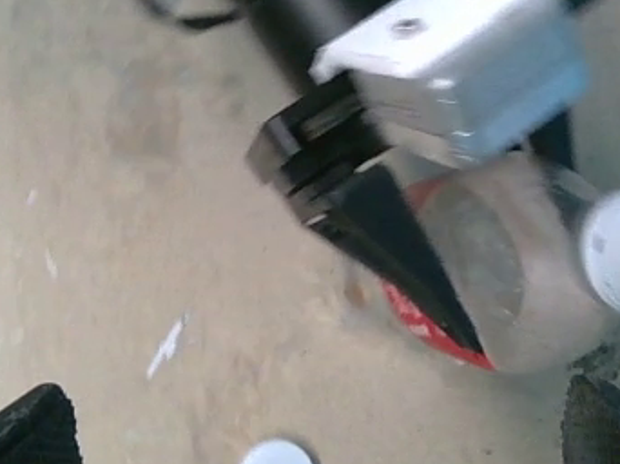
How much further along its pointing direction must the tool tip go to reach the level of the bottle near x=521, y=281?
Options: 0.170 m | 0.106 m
0.106 m
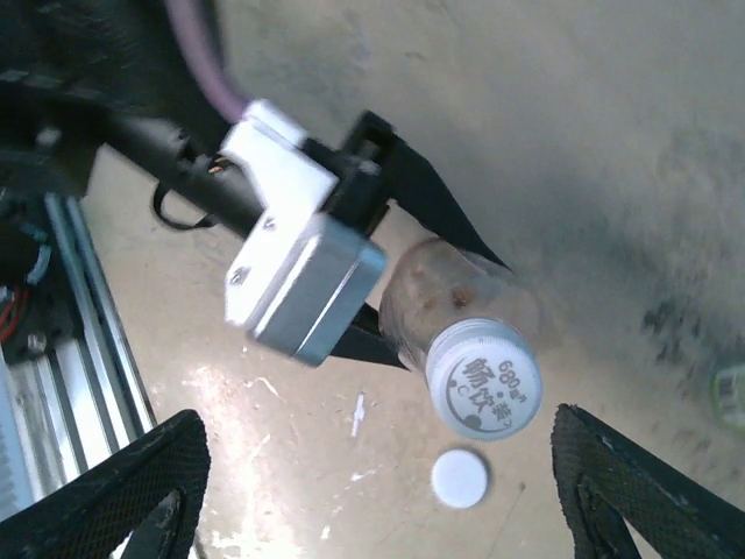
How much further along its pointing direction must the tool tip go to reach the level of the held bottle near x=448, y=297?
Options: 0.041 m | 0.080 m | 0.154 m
0.080 m
